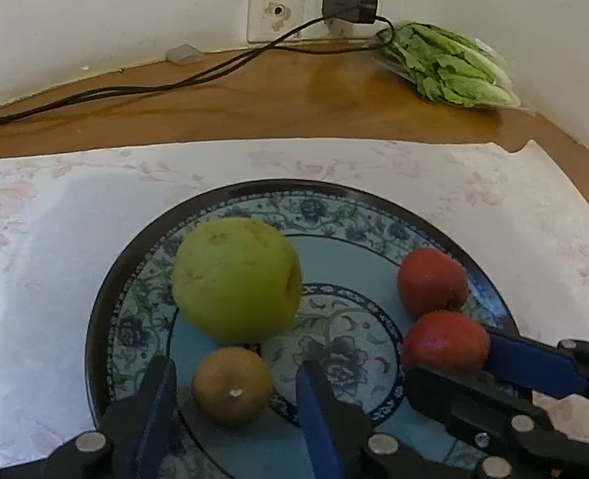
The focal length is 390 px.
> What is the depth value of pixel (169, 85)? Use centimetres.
32.0 cm.
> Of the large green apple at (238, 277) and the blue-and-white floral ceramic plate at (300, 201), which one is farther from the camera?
The blue-and-white floral ceramic plate.
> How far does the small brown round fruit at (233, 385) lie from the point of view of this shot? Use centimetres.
10.5 cm.
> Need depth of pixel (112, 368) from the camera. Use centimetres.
11.0 cm.
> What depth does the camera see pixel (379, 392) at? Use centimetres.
13.6 cm.
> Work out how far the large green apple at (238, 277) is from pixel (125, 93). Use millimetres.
270 mm.
